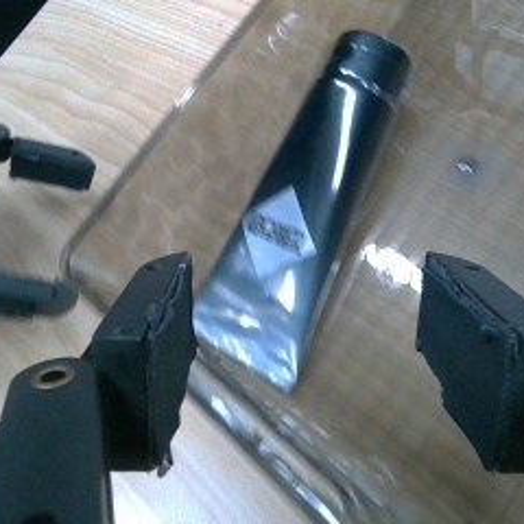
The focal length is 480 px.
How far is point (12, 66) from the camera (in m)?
0.360
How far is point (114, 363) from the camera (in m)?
0.069
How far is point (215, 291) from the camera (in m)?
0.208
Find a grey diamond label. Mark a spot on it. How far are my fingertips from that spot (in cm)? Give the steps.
Where the fingertips would meet: pixel (303, 289), depth ≈ 11.2 cm
Grey diamond label: pixel (278, 234), depth ≈ 19.6 cm
Forward = object depth − fingertip depth = 19.6 − 11.2 = 8.4 cm
Right of the fingertips ≈ -0.4 cm
Down from the fingertips ≈ -1.8 cm
Distance = √(forward² + right² + down²) = √(8.4² + (-0.4)² + (-1.8)²) = 8.6 cm
